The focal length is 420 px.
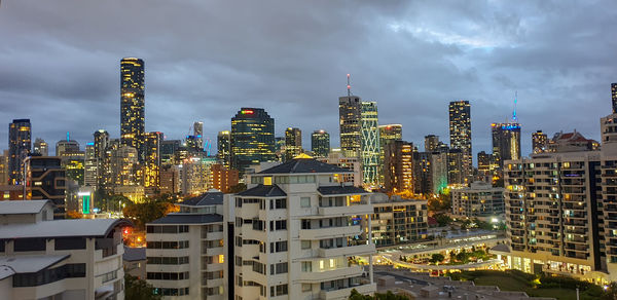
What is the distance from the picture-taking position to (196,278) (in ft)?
176

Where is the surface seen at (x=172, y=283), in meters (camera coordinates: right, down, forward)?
(-17.35, 16.95, 53.00)

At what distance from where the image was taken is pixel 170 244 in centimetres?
5369

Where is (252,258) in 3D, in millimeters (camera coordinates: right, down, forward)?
(-6508, 12598, 48344)

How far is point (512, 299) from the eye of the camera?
2266 inches

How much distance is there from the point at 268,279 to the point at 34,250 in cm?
2261

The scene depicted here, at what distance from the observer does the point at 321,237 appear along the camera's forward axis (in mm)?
47719

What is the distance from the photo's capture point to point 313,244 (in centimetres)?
4834

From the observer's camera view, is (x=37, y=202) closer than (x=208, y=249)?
Yes

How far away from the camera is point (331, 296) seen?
4738 cm

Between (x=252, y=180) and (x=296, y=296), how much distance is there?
1681 centimetres

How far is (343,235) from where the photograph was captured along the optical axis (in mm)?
49312

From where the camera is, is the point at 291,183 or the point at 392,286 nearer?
the point at 291,183

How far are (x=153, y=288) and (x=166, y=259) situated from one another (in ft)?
12.4

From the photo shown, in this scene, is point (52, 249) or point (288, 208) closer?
point (52, 249)

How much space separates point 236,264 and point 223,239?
4041 mm

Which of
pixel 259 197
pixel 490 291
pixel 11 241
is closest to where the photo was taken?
pixel 11 241

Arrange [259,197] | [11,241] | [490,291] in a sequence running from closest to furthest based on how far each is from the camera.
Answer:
1. [11,241]
2. [259,197]
3. [490,291]

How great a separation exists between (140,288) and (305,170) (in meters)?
22.8

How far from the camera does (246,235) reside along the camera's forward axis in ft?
162

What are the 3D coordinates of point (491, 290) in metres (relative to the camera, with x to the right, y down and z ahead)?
(27.91, 21.46, 63.66)

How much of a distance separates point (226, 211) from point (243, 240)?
589 cm

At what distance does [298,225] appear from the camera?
47750 millimetres
